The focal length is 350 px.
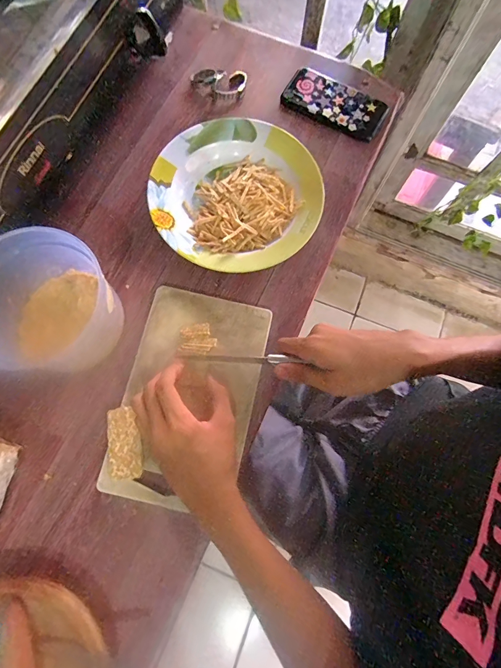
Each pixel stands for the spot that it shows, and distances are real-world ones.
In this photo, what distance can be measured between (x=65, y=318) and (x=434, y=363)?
41.7 centimetres

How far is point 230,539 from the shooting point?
1.161 feet

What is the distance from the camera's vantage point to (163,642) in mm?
359

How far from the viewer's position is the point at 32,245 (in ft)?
1.165

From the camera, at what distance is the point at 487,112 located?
0.806 m

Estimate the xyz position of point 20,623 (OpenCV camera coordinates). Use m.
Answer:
(-0.223, 0.281, 0.336)

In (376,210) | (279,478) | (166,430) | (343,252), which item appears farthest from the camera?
(343,252)

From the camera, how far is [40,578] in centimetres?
34.5

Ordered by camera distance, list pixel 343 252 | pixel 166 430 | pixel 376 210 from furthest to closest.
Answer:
pixel 343 252 > pixel 376 210 > pixel 166 430

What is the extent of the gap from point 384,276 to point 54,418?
112.8 centimetres

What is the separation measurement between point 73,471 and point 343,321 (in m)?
1.040

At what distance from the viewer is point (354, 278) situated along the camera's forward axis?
1288 millimetres

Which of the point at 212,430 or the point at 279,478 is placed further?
the point at 279,478

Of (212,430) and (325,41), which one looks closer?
(212,430)

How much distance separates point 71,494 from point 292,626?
0.884 ft

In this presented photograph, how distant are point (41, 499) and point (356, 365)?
37.2 cm

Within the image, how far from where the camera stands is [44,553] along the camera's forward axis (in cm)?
35.8

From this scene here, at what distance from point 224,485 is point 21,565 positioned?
220mm

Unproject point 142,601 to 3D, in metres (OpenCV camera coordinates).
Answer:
(-0.115, 0.284, 0.368)

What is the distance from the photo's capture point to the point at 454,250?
104.7 centimetres

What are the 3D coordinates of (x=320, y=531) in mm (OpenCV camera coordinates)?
(86, 243, 425)

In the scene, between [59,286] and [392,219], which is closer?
[59,286]

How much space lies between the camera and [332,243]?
0.461 meters
